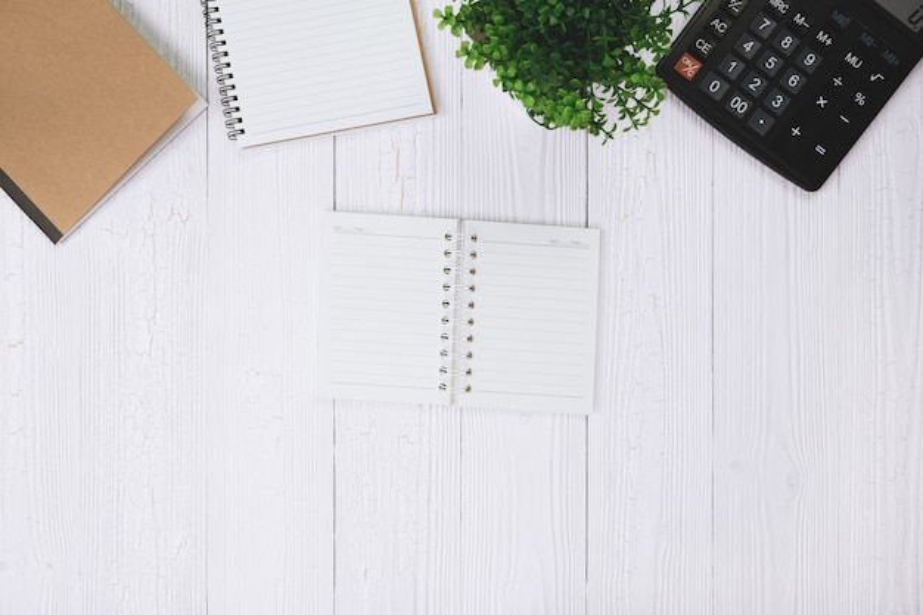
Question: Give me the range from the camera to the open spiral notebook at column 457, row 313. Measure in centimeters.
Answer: Somewhere near 79.2 cm.

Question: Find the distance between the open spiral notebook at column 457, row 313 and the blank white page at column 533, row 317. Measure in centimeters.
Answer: Looks like 4.9 cm.

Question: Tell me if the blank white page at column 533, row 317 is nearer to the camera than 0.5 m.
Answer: no

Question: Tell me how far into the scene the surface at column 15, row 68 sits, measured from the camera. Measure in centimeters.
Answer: Roughly 77.6 cm from the viewpoint.

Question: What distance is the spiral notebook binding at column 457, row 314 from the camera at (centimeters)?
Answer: Around 79.2 cm.

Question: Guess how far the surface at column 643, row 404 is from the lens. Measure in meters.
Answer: That's 0.798 m.

